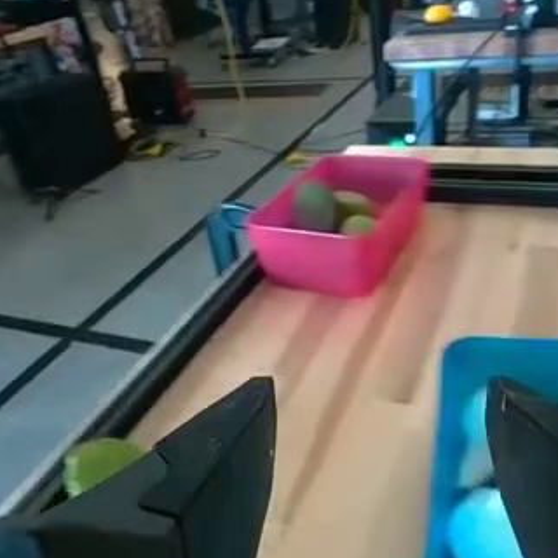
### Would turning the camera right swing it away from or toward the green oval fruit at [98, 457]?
away from

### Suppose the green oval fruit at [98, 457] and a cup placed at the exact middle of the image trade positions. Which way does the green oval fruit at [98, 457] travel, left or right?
right

